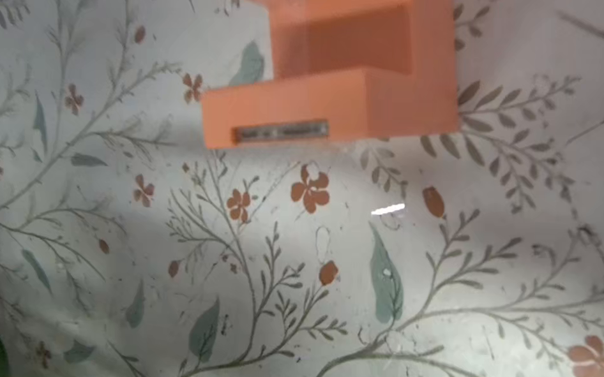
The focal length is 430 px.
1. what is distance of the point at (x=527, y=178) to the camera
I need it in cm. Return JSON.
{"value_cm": 11.2}
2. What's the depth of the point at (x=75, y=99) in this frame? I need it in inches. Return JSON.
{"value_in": 9.6}
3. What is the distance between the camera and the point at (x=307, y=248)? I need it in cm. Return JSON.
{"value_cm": 16.6}
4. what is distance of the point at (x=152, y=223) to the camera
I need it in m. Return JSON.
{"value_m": 0.219}
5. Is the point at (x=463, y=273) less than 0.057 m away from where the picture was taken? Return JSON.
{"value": false}
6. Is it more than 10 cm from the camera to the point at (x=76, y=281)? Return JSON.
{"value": true}
